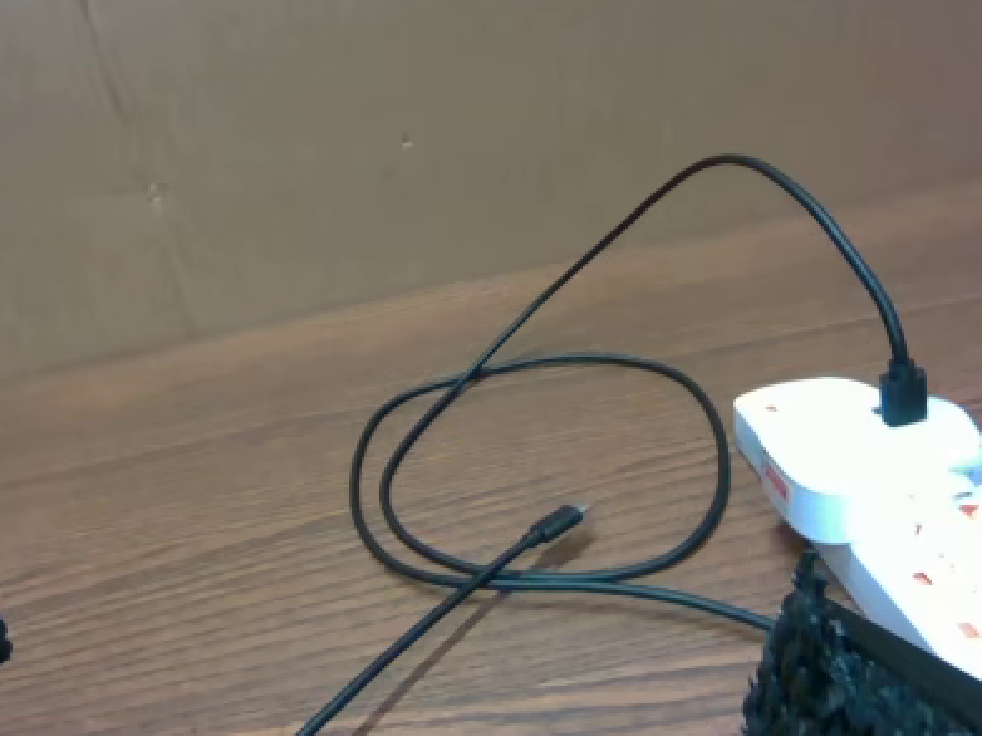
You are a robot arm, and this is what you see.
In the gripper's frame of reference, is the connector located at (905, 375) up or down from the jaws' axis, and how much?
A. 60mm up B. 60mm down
B. 60mm down

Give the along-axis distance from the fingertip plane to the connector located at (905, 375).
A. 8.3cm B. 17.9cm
B. 17.9cm

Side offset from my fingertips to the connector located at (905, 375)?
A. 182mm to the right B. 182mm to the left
A. 182mm to the right

